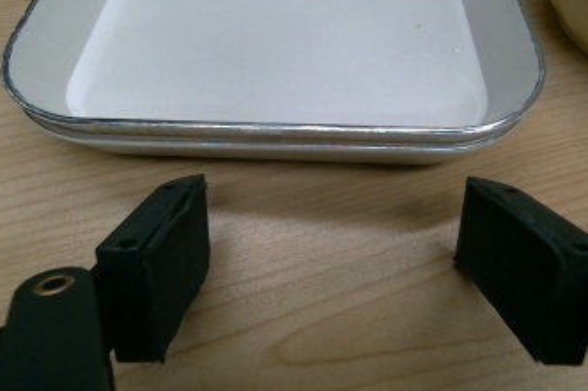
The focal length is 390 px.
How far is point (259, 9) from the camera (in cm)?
14.6
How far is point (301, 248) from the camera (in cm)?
10.7
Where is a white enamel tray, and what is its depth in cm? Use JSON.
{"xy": [369, 64], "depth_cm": 13.3}
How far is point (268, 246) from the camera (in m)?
0.107
